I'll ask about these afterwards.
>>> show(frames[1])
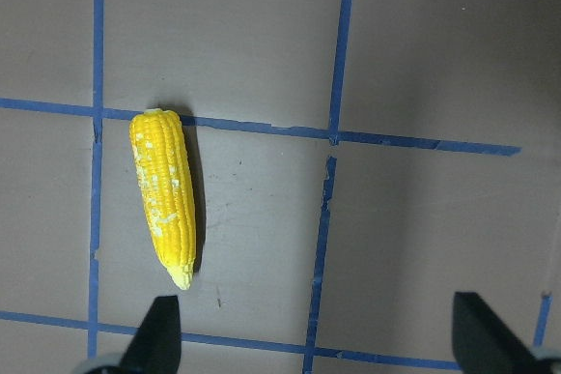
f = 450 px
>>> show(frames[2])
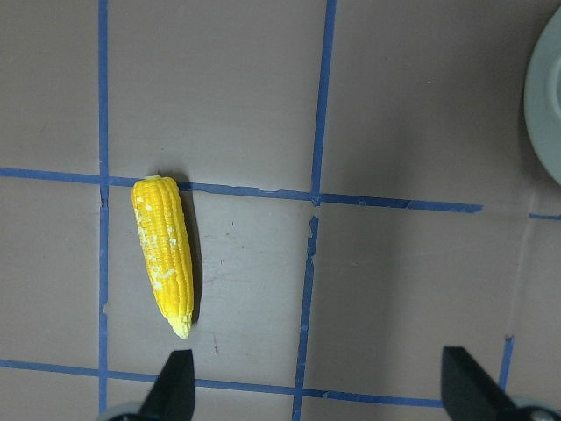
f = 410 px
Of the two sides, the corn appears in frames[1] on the left.
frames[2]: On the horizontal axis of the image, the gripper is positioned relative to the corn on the right.
